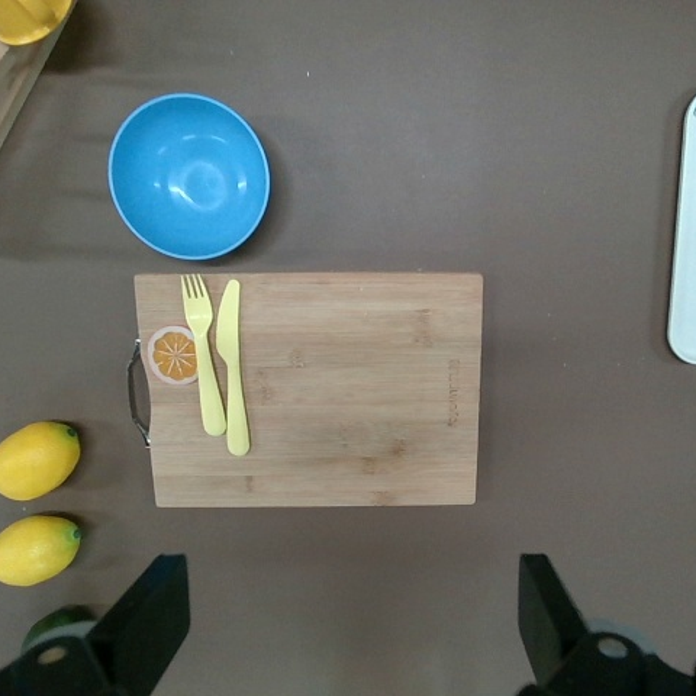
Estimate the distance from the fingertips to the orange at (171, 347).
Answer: The distance separating the orange at (171, 347) from the fingertips is 42.7 centimeters.
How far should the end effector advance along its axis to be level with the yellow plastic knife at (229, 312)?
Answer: Along the tool axis, the yellow plastic knife sits beyond the tool tip by 37.4 centimeters.
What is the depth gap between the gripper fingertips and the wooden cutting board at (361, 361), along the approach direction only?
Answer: The wooden cutting board lies ahead of the gripper tips, along the gripper axis, by 38.5 centimeters.
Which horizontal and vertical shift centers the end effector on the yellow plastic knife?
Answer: Before approaching the yellow plastic knife, the arm must first move 14.2 centimeters left and 6.9 centimeters up.
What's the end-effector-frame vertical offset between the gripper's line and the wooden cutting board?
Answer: For the arm to point straight at the wooden cutting board, its up/down shift in the gripper's own frame is 2.1 centimeters up.
